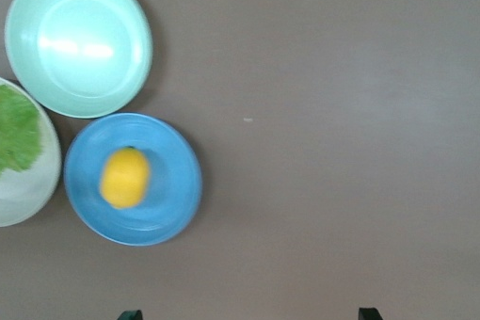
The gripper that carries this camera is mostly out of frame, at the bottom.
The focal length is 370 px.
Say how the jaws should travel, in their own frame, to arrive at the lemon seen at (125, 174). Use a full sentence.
Using the gripper's own axes, the move from the fingertips to the lemon seen at (125, 174) is 0.190 m left, 0.033 m up and 0.338 m forward.

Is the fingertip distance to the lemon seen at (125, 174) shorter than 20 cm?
no

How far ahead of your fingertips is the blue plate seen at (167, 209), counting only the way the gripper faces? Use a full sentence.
Along the tool axis, the blue plate seen at (167, 209) sits beyond the tool tip by 0.392 m.

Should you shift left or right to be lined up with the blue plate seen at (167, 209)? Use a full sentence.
For alignment with the blue plate seen at (167, 209), the direction of travel is left.

